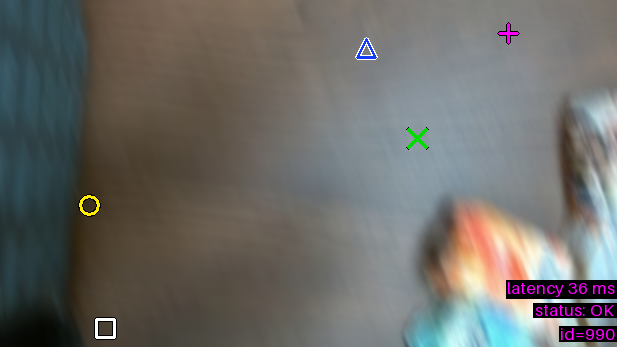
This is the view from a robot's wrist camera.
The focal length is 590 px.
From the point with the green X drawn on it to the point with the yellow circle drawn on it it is 8 inches.
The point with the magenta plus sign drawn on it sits 14 inches from the camera.
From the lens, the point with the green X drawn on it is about 14 inches away.
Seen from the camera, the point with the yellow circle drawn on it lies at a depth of 14 inches.
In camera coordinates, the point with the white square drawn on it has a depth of 14 inches.
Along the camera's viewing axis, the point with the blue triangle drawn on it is 14 inches out.
